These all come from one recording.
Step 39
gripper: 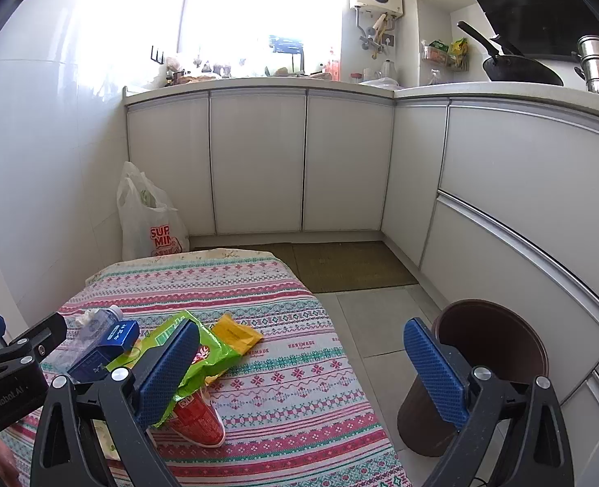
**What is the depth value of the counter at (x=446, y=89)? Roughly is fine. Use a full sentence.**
From the lens, the counter at (x=446, y=89) is about 593 millimeters away.

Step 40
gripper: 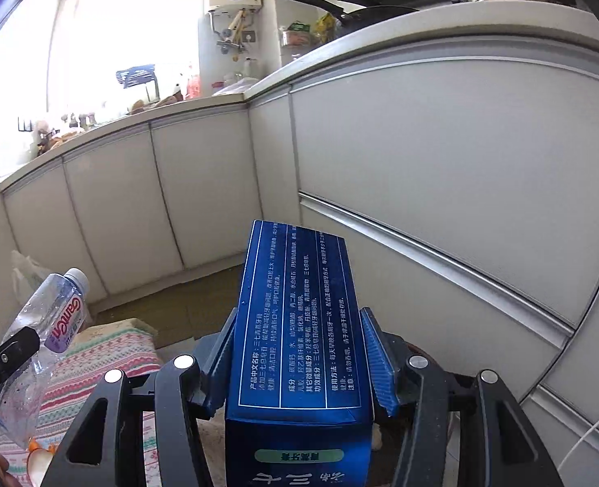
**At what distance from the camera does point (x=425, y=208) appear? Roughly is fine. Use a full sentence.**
As far as I can tell, point (x=425, y=208) is 358 millimeters from the camera.

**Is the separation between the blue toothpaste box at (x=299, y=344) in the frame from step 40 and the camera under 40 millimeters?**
No

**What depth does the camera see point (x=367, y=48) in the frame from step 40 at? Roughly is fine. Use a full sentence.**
The estimated depth of point (x=367, y=48) in the frame from step 40 from the camera is 319 millimeters.

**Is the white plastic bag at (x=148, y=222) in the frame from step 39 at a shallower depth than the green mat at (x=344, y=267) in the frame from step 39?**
Yes

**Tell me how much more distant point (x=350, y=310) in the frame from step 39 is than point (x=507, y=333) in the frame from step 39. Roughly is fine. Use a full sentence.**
Taking point (x=507, y=333) in the frame from step 39 as the reference, point (x=350, y=310) in the frame from step 39 is farther away by 457 millimeters.

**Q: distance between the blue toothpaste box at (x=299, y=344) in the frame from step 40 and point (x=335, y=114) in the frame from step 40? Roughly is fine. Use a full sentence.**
Measured in 3D, the distance from the blue toothpaste box at (x=299, y=344) in the frame from step 40 to point (x=335, y=114) in the frame from step 40 is 500 millimeters.

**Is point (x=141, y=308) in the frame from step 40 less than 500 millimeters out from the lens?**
No

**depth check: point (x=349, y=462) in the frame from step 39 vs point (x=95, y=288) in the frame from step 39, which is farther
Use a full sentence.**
Of point (x=349, y=462) in the frame from step 39 and point (x=95, y=288) in the frame from step 39, the one sitting further away is point (x=95, y=288) in the frame from step 39.

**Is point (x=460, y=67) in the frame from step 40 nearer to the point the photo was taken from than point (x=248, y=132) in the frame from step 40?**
Yes

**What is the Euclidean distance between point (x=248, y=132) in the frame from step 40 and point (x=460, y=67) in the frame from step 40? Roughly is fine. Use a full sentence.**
Taking depth into account, point (x=248, y=132) in the frame from step 40 and point (x=460, y=67) in the frame from step 40 are 888 millimeters apart.

